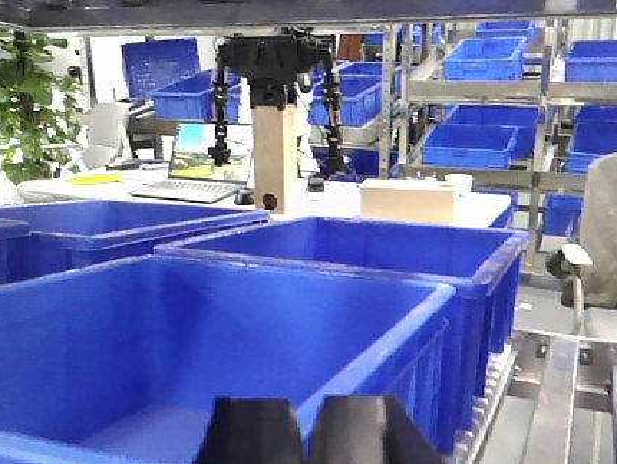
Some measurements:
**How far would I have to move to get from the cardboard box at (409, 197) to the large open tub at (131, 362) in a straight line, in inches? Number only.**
43.1

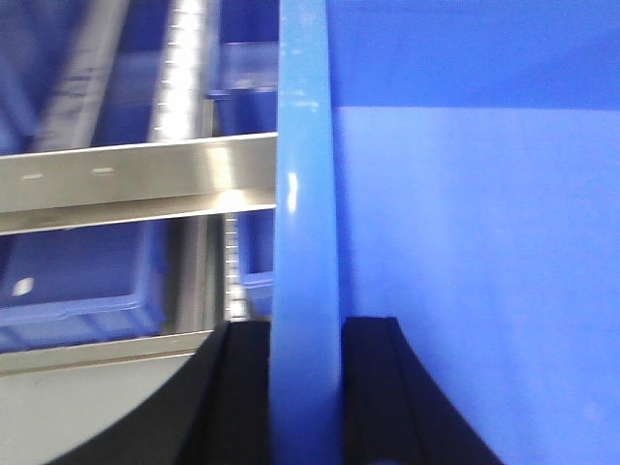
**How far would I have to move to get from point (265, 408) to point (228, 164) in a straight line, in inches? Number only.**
13.8

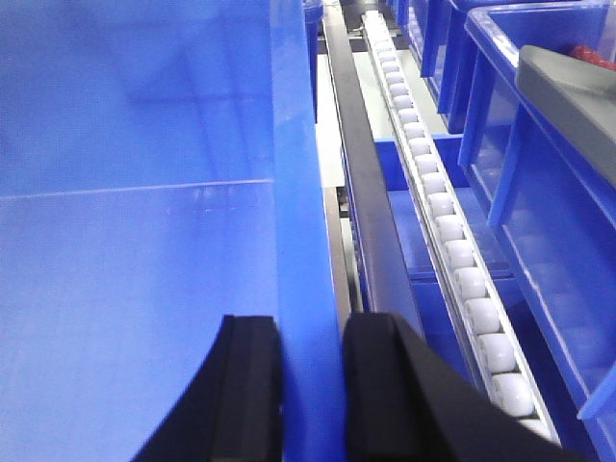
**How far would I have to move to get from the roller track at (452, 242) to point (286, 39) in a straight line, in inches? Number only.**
11.7

